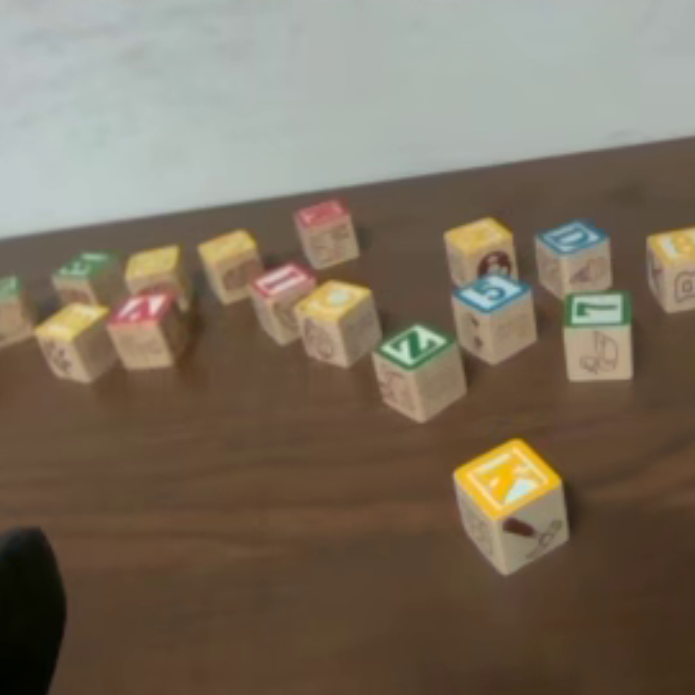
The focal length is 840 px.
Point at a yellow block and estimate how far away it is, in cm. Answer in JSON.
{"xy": [509, 478], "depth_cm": 30.2}
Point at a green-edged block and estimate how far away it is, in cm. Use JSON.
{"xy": [416, 342], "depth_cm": 38.3}
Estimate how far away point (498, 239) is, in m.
0.46
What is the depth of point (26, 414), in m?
0.44
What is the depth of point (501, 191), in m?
0.58
